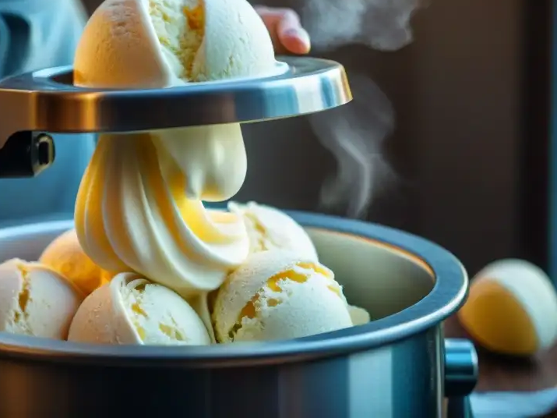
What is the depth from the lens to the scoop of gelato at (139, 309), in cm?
77.4
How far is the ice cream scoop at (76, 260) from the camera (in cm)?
84.7
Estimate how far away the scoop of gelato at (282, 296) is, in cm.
78.4
